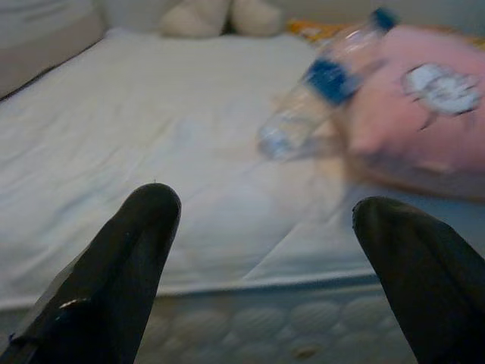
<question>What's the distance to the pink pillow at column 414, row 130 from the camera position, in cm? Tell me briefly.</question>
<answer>The pink pillow at column 414, row 130 has a depth from the camera of 29.1cm.</answer>
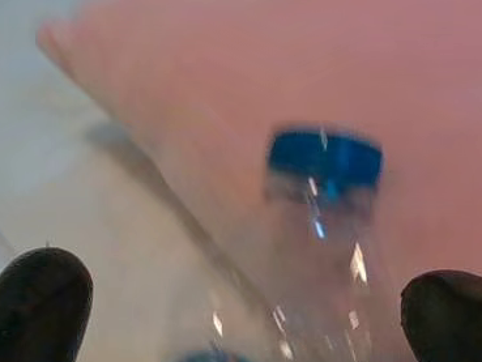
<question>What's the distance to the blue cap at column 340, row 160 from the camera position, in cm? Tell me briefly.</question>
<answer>The blue cap at column 340, row 160 has a depth from the camera of 13.7cm.</answer>
